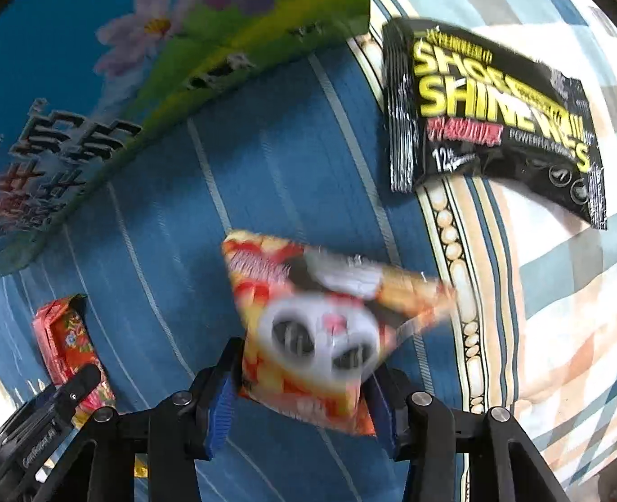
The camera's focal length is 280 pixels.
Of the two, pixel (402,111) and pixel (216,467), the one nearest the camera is pixel (402,111).
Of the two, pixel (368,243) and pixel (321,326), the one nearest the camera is pixel (321,326).
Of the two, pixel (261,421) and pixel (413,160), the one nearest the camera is pixel (413,160).
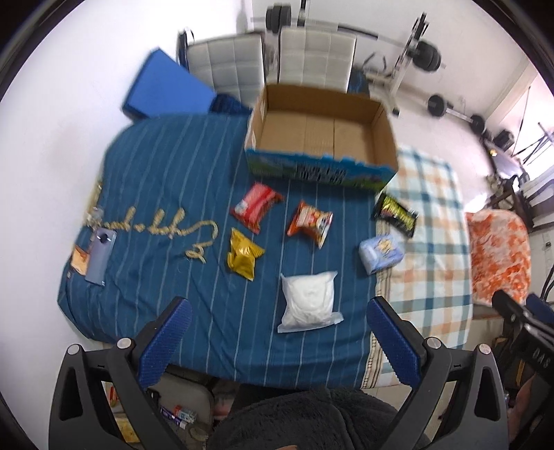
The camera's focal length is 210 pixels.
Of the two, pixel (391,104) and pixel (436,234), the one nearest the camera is pixel (436,234).
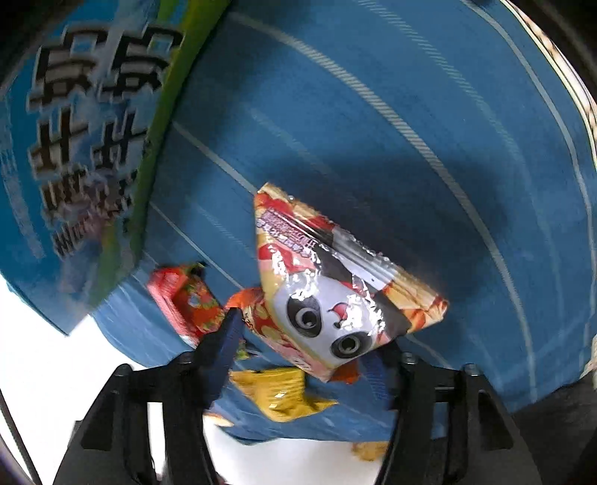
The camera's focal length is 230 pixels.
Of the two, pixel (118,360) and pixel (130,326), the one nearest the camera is pixel (130,326).
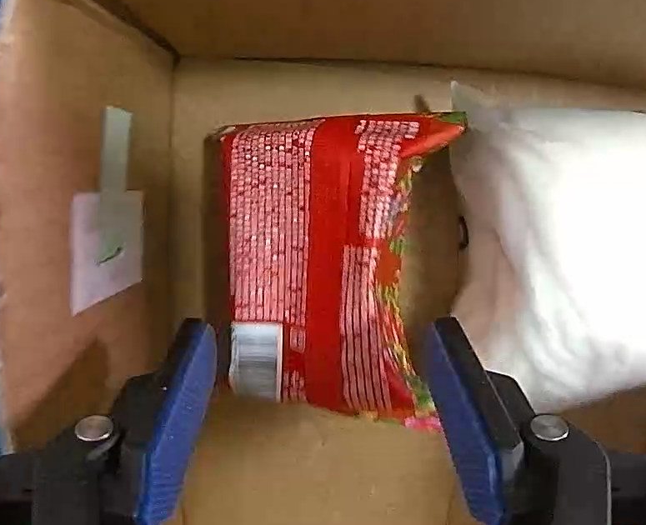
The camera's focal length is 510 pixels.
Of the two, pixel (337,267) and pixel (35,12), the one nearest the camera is pixel (35,12).
